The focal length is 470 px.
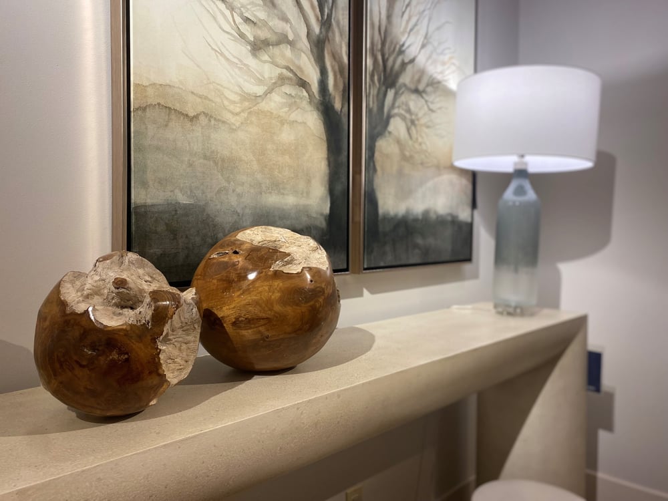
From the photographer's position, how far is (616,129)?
171cm

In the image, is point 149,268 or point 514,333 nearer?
point 149,268

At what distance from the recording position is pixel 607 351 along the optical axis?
5.74ft

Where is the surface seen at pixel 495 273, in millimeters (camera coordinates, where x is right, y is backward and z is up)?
(502, -1470, -72)

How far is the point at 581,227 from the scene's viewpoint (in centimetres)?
181

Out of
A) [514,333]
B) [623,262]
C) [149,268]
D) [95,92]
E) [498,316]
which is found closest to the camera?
[149,268]

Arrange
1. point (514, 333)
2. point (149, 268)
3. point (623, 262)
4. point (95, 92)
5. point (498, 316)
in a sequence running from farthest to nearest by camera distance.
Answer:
point (623, 262) → point (498, 316) → point (514, 333) → point (95, 92) → point (149, 268)

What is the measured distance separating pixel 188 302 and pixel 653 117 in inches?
67.7

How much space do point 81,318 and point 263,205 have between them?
52 cm

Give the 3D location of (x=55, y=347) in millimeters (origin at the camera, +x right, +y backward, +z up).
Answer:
(-323, -547, -112)

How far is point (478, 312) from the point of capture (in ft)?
4.85

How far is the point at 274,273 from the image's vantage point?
28.2 inches

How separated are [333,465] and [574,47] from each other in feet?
5.65

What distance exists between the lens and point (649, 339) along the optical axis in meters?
1.65

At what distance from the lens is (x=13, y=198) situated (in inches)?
28.1

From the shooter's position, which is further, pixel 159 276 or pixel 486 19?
pixel 486 19

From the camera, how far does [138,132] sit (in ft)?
2.69

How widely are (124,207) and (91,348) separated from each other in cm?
33

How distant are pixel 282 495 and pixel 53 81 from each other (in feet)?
3.18

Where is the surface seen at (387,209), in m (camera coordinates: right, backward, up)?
(0.15, -1.31, 0.11)

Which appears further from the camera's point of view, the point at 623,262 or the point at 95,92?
the point at 623,262

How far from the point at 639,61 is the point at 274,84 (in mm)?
1386

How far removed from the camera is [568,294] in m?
1.85
